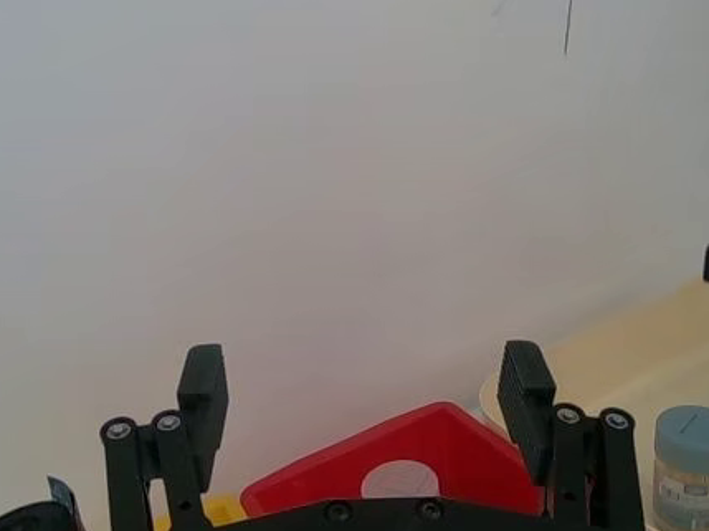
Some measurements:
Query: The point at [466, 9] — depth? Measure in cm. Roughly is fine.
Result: Somewhere near 53cm.
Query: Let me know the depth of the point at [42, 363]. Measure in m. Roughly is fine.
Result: That's 0.44m.
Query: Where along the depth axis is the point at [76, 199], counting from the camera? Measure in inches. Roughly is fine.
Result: Depth: 17in.
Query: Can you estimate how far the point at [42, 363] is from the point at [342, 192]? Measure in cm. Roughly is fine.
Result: They're about 25cm apart.
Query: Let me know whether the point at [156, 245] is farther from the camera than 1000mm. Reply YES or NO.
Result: NO.
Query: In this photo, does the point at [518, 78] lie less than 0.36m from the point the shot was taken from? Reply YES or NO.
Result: NO.
